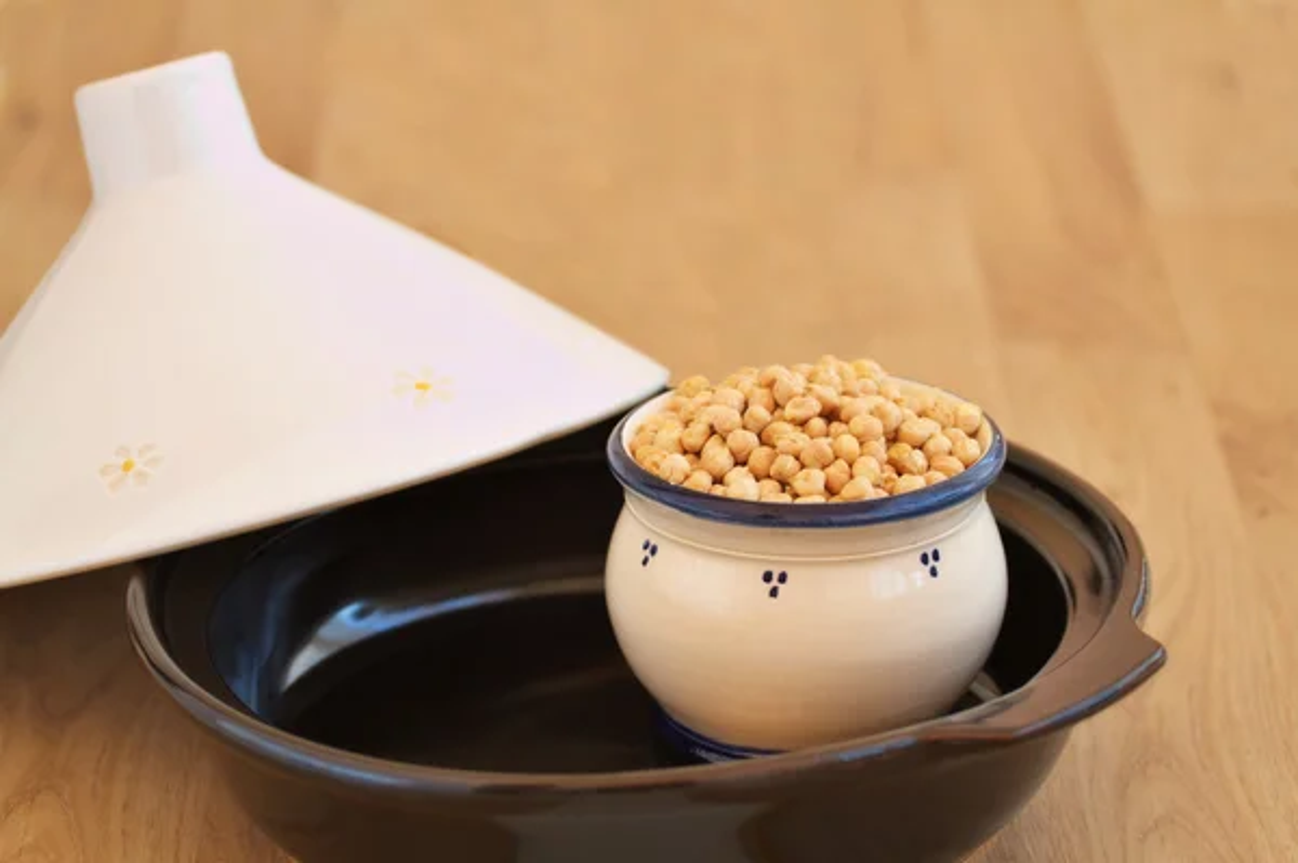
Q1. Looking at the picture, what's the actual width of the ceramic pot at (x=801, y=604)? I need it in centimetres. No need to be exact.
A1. 10 centimetres

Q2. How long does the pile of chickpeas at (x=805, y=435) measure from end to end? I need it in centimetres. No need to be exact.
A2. 9 centimetres

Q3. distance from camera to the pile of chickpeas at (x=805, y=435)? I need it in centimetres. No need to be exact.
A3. 58 centimetres

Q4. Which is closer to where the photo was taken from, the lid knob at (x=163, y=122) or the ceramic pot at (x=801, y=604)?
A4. the ceramic pot

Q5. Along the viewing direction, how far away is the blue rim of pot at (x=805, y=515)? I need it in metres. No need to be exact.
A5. 0.54 metres

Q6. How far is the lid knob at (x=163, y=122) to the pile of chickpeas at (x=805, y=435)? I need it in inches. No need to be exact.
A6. 10 inches

